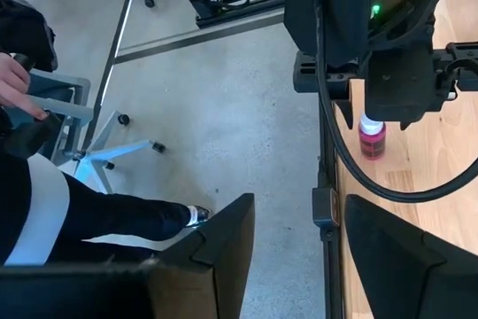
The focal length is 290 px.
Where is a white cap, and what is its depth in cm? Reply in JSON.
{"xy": [372, 128], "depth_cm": 33.7}
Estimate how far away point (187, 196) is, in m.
1.50
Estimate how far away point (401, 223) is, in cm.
7.9
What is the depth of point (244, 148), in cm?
149.8
